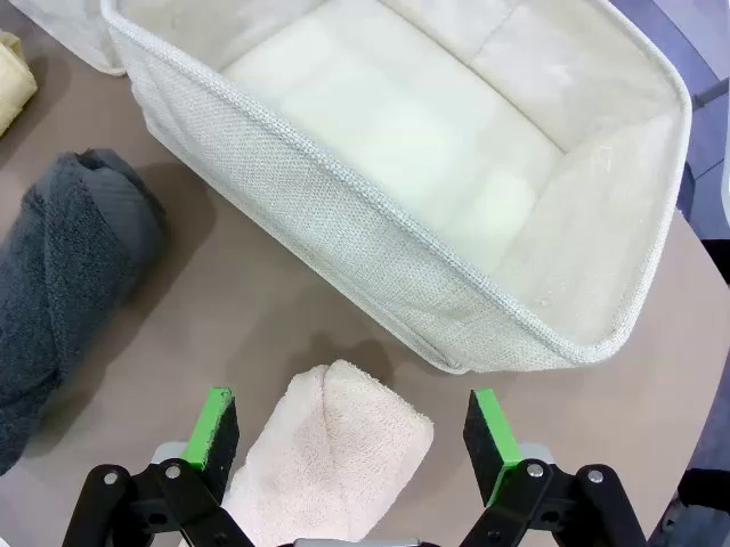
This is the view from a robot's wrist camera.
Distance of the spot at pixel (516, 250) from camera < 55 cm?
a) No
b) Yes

b)

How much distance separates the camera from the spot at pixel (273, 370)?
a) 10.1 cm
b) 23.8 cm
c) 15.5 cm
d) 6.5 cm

b)

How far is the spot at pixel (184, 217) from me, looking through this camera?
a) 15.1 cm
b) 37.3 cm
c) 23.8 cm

c)

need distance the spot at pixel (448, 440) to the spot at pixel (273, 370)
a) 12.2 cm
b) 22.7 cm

a)

